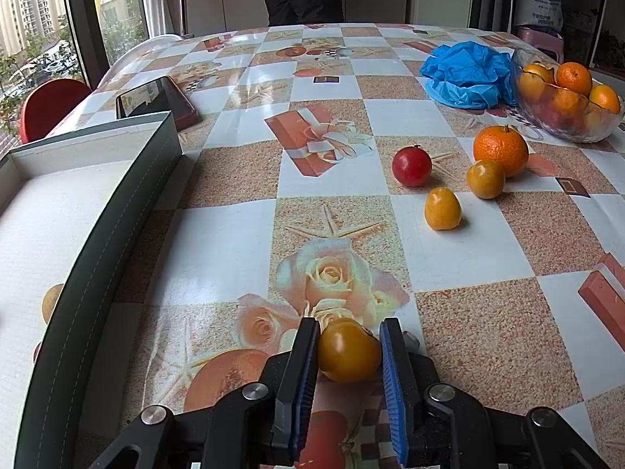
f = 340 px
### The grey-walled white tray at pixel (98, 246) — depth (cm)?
Roughly 12.1 centimetres from the viewpoint.

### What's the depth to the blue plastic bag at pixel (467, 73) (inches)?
Looks like 10.6 inches.

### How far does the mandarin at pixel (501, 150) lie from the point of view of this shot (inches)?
7.2 inches or so.

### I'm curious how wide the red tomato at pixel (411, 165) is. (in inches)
Roughly 1.0 inches.

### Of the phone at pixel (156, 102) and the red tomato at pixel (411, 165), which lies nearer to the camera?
The red tomato, it seems.

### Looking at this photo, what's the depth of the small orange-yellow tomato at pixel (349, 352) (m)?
The depth is 0.107 metres.

